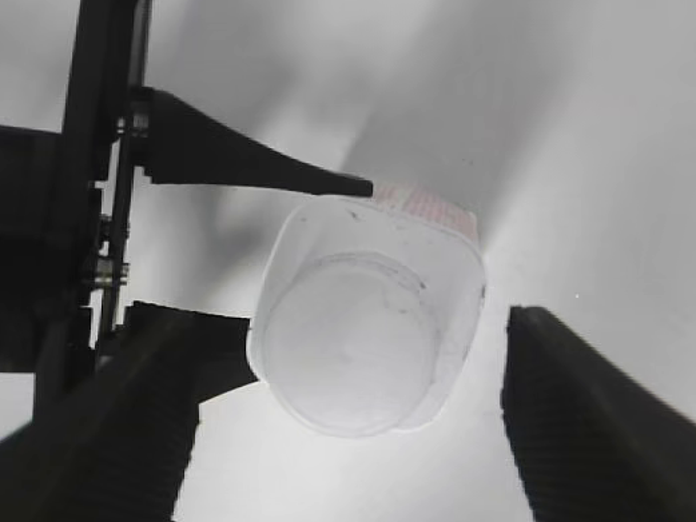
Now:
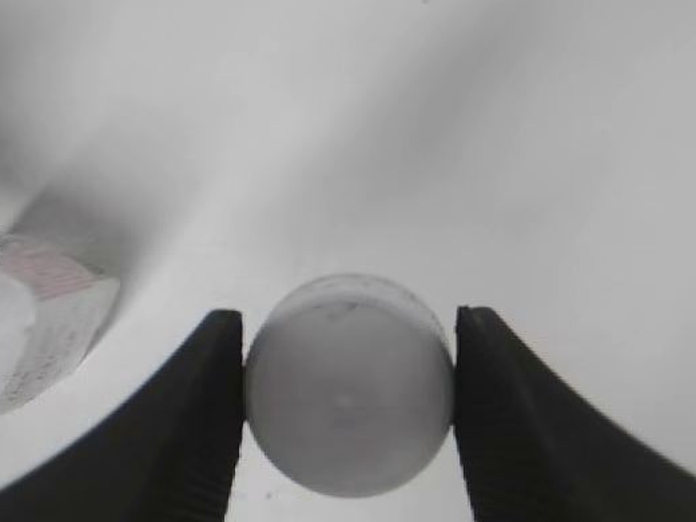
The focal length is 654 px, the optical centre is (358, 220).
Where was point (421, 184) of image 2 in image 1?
out of view
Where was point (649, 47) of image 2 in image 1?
out of view
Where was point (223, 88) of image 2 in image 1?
out of view
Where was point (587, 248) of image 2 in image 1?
out of view
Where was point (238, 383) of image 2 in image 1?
on the gripper
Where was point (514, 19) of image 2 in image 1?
out of view
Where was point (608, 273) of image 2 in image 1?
out of view
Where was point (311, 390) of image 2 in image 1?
out of view
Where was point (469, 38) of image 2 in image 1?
out of view
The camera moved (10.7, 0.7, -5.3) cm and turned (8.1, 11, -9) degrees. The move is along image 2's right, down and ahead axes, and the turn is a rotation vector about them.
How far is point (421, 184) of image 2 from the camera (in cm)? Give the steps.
In image 1: out of view, so can't triangulate
Depth by eye ≈ 32.5 cm
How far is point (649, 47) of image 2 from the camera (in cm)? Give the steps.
In image 1: out of view, so can't triangulate
Depth by eye ≈ 32.5 cm
